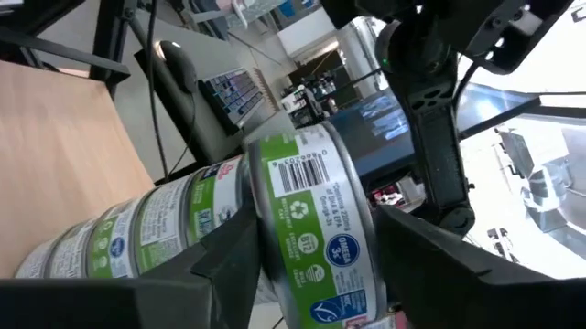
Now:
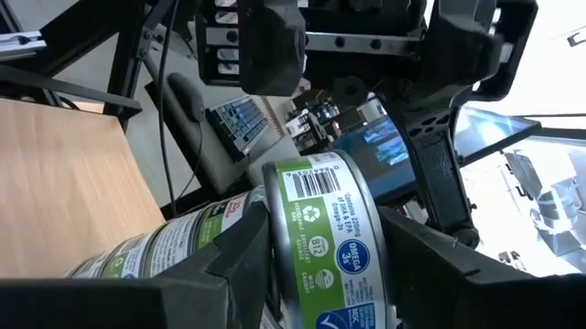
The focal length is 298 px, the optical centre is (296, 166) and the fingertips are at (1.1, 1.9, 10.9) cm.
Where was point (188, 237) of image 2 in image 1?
[179, 199]
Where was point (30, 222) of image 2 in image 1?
[13, 185]
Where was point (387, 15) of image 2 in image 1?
out of view
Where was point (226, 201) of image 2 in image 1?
[219, 164]
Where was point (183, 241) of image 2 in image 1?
[174, 204]
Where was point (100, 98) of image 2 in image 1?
[85, 60]
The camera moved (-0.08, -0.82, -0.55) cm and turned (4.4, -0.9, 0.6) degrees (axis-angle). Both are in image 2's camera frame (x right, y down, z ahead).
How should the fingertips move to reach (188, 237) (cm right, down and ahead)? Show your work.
Match in image 1: (179, 199)
Lens distortion: small
Without the rotation = (179, 199) rotated by (-4.4, 0.9, -0.6) degrees = (184, 223)
Shift in y = 223 - 237 = -14 px
Pixels from centre = 223 - 166 = 57 px
Depth = (focal length * move down - pixels from centre * move ahead) / shift = (298 * (-0.82) - 57 * (-0.55)) / (-14) = (-244.36 - (-31.35)) / (-14) = -213.01 / (-14) = 15.2 cm
Right of the camera = (x - centre x) * depth / focal length = (188 - 296) * 15.2 / 298 = -5.5 cm
Down from the camera = (y - centre y) * depth / focal length = (237 - 166) * 15.2 / 298 = 3.6 cm
From the fingertips = (right, down, depth) - fingertips = (-5.5, 3.6, 15.2) - (1.1, 1.9, 10.9) = (-6.6, 1.7, 4.3) cm
Between the fingers? no
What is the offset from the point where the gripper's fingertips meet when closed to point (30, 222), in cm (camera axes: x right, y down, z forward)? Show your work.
Match in image 1: (13, 185)
Lens distortion: small, but there's too little parallax to triangulate reliably
Depth by eye ≈ 20.3 cm
Right of the camera ≈ -18.4 cm
Down from the camera ≈ 3.9 cm
From the fingertips = (right, down, depth) - fingertips = (-18.4, 3.9, 20.3) - (1.1, 1.9, 10.9) = (-19.5, 2.0, 9.4) cm
Between the fingers? no
